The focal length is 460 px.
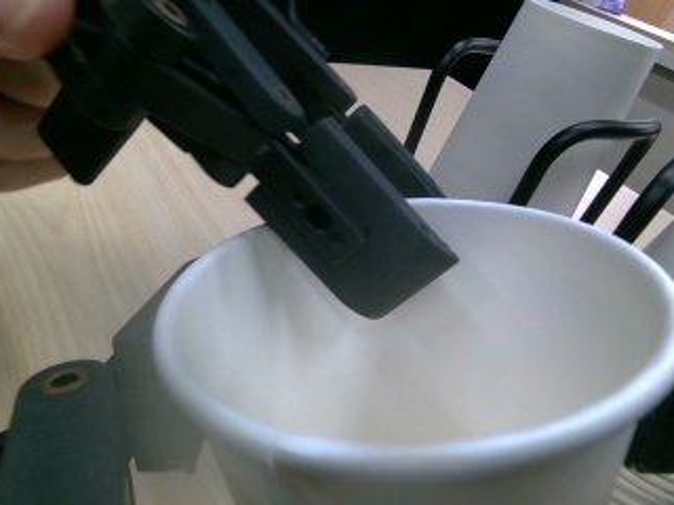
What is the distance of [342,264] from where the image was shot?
0.304 ft

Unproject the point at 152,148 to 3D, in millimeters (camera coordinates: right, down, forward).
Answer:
(-122, -69, 306)

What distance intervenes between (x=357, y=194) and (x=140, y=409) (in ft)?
0.166

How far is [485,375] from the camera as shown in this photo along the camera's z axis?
0.089 m

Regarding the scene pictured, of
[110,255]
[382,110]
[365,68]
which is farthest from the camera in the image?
[365,68]

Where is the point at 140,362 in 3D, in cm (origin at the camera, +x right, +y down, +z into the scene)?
(-2.9, 1.6, 6.8)

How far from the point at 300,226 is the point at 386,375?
3.5cm

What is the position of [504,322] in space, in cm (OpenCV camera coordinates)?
(3.2, 1.4, 8.7)

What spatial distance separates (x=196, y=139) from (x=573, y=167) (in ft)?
0.495

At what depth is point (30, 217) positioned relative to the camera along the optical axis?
231 millimetres

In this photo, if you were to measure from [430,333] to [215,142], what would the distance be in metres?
0.055

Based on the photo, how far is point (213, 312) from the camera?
0.080 metres

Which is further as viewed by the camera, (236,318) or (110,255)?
(110,255)

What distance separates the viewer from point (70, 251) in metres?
0.221

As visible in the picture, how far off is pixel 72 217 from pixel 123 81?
197 millimetres

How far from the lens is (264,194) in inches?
3.56

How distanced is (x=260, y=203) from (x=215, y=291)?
0.067 feet

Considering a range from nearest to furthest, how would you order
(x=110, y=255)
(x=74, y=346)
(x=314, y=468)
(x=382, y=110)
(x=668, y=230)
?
(x=314, y=468)
(x=668, y=230)
(x=74, y=346)
(x=110, y=255)
(x=382, y=110)

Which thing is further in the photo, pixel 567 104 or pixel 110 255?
pixel 110 255

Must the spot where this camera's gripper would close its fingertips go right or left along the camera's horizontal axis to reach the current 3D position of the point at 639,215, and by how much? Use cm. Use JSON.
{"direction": "right", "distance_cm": 7.7}

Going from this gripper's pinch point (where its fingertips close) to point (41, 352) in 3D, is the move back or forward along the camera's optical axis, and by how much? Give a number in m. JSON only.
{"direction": "forward", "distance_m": 0.066}

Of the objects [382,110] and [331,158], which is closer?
[331,158]

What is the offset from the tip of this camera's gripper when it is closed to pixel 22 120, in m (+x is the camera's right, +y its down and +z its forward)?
(-0.092, -0.040, 0.005)

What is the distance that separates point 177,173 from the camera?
0.291 metres

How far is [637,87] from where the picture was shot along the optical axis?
0.167 m

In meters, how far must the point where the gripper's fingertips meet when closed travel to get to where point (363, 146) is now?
0.038

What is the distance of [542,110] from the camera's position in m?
0.168
